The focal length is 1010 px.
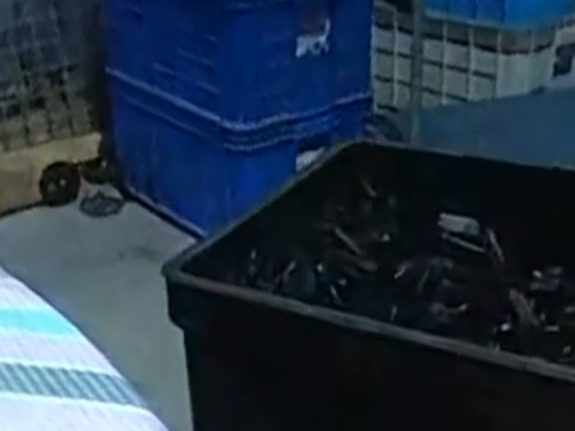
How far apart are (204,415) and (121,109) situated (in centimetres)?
166.8

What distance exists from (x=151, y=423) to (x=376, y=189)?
0.760 meters

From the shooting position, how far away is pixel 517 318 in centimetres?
103.4

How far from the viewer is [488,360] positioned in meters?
0.767

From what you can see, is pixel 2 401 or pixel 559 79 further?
pixel 559 79

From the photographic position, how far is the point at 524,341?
3.377 ft

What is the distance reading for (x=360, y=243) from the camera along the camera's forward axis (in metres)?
1.064

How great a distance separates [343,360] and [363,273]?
157 millimetres

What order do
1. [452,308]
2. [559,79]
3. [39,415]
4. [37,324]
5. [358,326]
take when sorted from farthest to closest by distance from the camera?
[559,79] > [452,308] > [358,326] > [37,324] > [39,415]

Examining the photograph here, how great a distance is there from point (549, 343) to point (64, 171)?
1.970m

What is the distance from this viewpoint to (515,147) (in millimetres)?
2718

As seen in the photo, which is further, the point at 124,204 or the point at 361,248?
the point at 124,204

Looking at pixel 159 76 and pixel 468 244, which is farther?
pixel 159 76

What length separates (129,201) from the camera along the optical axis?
107.45 inches

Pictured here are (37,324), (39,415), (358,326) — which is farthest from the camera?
(358,326)

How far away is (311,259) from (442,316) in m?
0.142

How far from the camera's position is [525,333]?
1025 millimetres

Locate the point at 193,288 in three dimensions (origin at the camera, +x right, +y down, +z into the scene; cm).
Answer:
(-8.2, 6.3, 87.2)

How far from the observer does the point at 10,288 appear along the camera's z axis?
530 millimetres

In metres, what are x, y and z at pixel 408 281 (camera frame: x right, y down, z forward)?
(0.119, 0.066, 1.013)

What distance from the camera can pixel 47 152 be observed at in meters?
2.880

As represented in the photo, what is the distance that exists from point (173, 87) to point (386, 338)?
1.690 m

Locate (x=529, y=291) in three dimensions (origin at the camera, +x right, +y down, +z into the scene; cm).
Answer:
(25.6, 8.1, 110.0)
